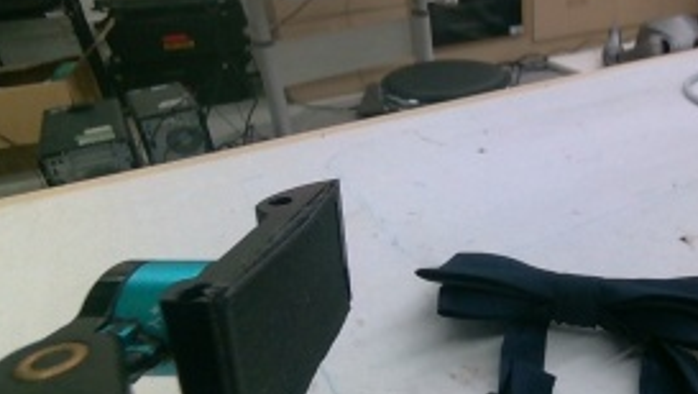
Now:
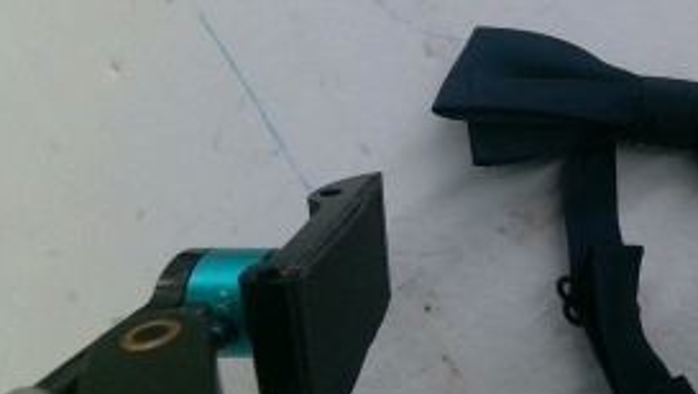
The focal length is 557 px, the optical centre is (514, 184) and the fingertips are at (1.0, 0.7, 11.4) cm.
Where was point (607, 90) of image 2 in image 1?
[536, 276]
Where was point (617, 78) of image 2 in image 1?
[545, 273]
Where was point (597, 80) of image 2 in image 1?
[531, 272]
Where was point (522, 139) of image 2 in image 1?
[475, 301]
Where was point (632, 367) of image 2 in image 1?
out of view
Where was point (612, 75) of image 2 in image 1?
[542, 272]
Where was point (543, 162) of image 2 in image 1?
[492, 336]
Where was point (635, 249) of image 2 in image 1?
[550, 376]
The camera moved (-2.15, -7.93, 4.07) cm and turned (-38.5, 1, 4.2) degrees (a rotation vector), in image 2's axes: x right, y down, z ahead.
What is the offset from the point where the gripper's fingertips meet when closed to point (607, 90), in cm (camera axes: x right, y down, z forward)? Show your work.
Match in image 1: (536, 276)
Lens distortion: small
With the camera's turn undone = (536, 276) rotated by (38.5, -1, -4.2) degrees = (520, -128)
Parallax in y = -128 - 90 = -218 px
Pixels from centre = -128 - 184 = -312 px
Depth = (focal length * move down - pixels from centre * move ahead) / parallax = (557 * (-7.93) - (-312) * 4.07) / (-218) = (-4417.01 - (-1269.84)) / (-218) = -3147.17 / (-218) = 14.4 cm
Right of the camera = (x - centre x) * depth / focal length = (607 - 514) * 14.4 / 557 = 2.4 cm
Down from the camera = (y - centre y) * depth / focal length = (90 - 184) * 14.4 / 557 = -2.4 cm
Offset = (right, down, depth) - fingertips = (2.4, -2.4, 14.4) - (1.0, 0.7, 11.4) = (1.4, -3.1, 3.0) cm
If I closed now, would that point be between the fingertips? no
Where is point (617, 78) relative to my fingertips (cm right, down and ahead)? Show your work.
Match in image 1: (545, 273)
Lens distortion: small
With the camera's turn undone = (545, 273) rotated by (38.5, -1, -4.2) degrees = (530, -132)
Parallax in y = -132 - 78 = -210 px
Pixels from centre = -132 - 184 = -316 px
Depth = (focal length * move down - pixels from centre * move ahead) / parallax = (557 * (-7.93) - (-316) * 4.07) / (-210) = (-4417.01 - (-1286.12)) / (-210) = -3130.89 / (-210) = 14.9 cm
Right of the camera = (x - centre x) * depth / focal length = (617 - 514) * 14.9 / 557 = 2.8 cm
Down from the camera = (y - centre y) * depth / focal length = (78 - 184) * 14.9 / 557 = -2.8 cm
Offset = (right, down, depth) - fingertips = (2.8, -2.8, 14.9) - (1.0, 0.7, 11.4) = (1.8, -3.5, 3.5) cm
If I closed now, would that point be between the fingertips? no
